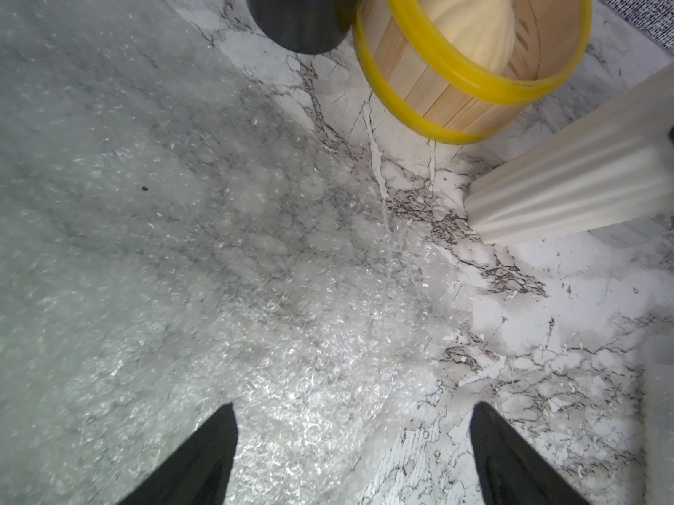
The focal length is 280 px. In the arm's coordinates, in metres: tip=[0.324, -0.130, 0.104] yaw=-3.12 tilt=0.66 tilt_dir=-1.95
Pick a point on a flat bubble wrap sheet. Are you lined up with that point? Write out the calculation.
Flat bubble wrap sheet: pixel (154, 263)
Where the gripper would land, going straight down: (304, 358)
Error right in the image ~ -0.090 m
Error up in the image ~ 0.057 m
Image right, in the arm's axes = (cos(yaw), sin(yaw)) = (cos(-3.12), sin(-3.12)) = (-1.000, -0.022)
Image up, in the arm's axes = (-sin(yaw), cos(yaw)) = (0.022, -1.000)
Move = error right * image right + error up * image up = -0.090 * (-1.000, -0.022) + 0.057 * (0.022, -1.000) = (0.091, -0.055) m
Target = tip + move = (0.324, -0.130) + (0.091, -0.055) = (0.415, -0.185) m
Distance to move = sqrt(0.091**2 + (-0.055)**2) = 0.106 m
Lined up (within 0.02 m)? 0.106 >= 0.02, so no
